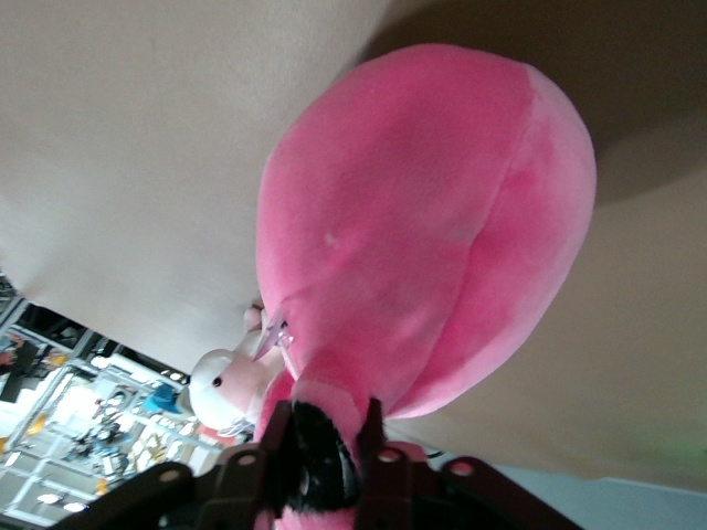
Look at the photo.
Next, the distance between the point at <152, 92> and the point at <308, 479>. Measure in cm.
29.0

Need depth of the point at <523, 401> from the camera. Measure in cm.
57.1

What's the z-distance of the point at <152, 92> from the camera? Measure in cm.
30.2

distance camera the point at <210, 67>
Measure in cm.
26.3

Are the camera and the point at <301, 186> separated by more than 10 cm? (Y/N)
Y

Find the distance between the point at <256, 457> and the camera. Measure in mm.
117

